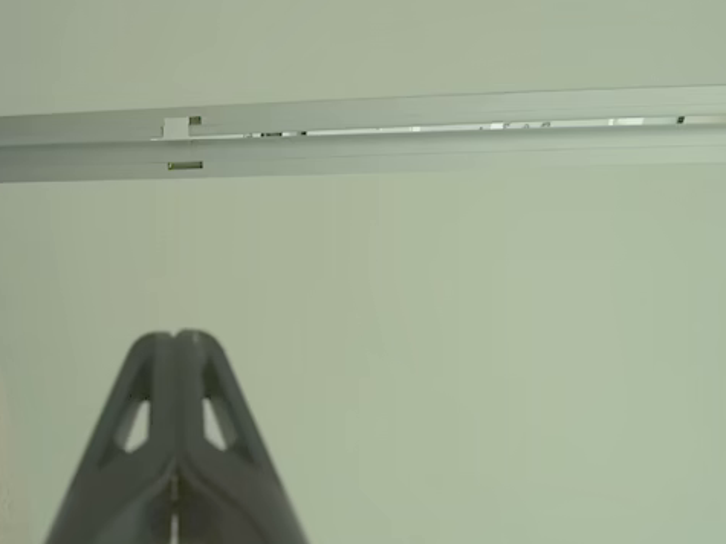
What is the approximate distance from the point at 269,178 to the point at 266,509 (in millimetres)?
691

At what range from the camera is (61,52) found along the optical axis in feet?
2.109

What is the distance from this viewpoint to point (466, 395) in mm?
908

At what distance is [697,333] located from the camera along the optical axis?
896 millimetres

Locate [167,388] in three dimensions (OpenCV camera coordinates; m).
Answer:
(-0.022, 0.013, 0.083)

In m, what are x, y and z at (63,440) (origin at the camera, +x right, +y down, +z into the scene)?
(-0.372, 0.215, 0.884)

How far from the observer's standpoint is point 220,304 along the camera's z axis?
0.811 meters

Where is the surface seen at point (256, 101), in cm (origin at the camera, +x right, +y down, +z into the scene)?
(-9.8, -16.0, 70.4)

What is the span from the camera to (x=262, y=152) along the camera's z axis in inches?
28.62

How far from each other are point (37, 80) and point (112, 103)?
73 millimetres

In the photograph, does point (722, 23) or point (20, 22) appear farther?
point (722, 23)

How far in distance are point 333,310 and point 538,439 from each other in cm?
30.7

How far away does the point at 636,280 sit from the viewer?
85.3 cm

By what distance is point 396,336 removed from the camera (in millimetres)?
858

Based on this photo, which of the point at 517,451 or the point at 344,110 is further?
the point at 517,451

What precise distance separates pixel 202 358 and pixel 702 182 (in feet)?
2.584

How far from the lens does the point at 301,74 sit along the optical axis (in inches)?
27.45

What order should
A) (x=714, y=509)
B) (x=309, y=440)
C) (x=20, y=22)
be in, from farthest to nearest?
1. (x=714, y=509)
2. (x=309, y=440)
3. (x=20, y=22)

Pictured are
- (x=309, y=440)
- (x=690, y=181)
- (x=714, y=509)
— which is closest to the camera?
(x=690, y=181)

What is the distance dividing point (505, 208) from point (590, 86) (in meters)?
0.129

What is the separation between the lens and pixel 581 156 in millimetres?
774

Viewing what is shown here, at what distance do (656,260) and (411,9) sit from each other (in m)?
0.362

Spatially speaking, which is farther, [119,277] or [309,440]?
[309,440]
